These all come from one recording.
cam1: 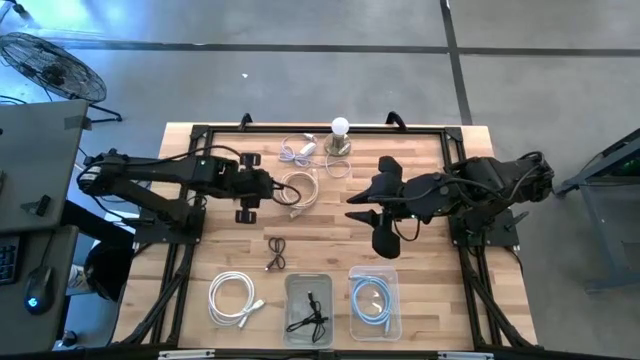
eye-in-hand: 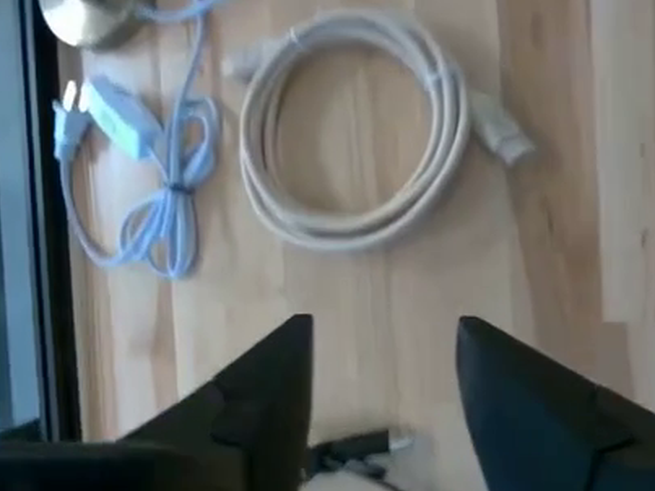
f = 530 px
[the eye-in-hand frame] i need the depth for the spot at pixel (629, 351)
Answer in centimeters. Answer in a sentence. The spot at pixel (629, 351) sits about 25.5cm away.
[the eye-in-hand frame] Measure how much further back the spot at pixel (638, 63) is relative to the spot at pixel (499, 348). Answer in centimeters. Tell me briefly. Close to 16.4cm.
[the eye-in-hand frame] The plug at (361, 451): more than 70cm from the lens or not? No.
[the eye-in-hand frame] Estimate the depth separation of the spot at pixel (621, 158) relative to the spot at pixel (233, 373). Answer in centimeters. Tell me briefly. Just about 17.6cm.
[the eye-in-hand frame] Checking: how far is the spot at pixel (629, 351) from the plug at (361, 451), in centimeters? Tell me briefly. Looks like 15.3cm.
